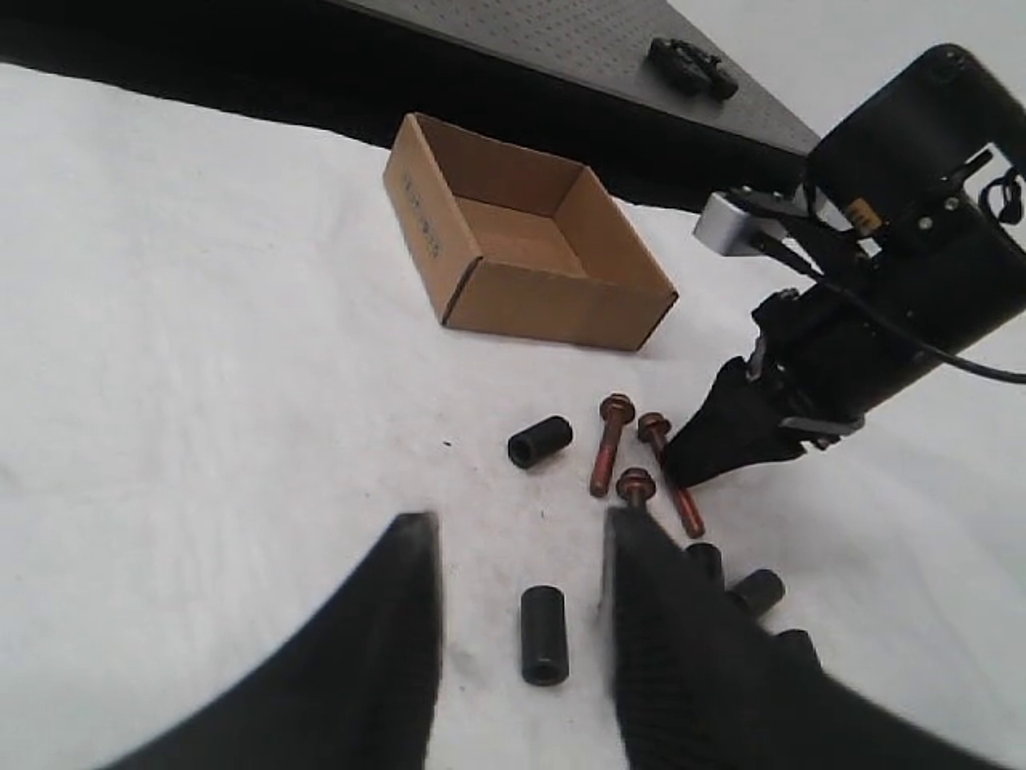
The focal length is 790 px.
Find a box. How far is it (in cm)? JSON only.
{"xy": [545, 307], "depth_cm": 45.3}
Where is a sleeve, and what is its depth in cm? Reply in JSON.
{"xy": [544, 634], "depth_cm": 30.2}
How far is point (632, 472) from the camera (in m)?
0.40
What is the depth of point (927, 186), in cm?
29.5
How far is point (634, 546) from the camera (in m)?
0.10
